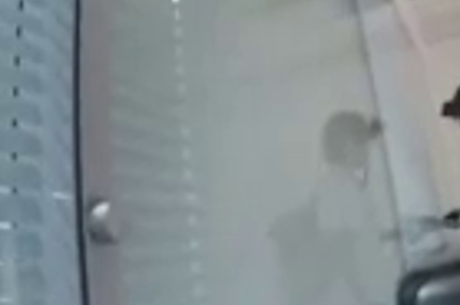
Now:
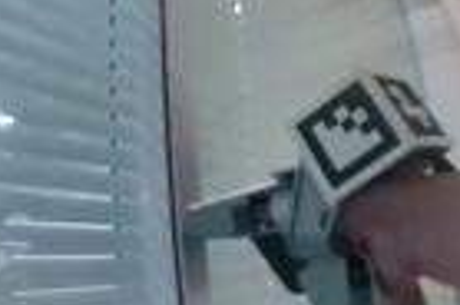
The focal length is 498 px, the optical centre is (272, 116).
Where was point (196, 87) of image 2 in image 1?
[123, 76]
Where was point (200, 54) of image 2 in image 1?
[128, 39]
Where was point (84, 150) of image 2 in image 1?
out of view
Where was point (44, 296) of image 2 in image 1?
out of view
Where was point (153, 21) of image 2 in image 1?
out of view
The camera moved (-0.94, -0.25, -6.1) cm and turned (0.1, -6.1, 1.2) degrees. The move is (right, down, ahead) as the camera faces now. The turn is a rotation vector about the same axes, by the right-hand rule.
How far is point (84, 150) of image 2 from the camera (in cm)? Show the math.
Same point in image 1: out of view, so can't triangulate
Depth ≈ 36.9 cm
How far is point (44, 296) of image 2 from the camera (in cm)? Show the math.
Same point in image 1: out of view, so can't triangulate
Depth ≈ 30.7 cm
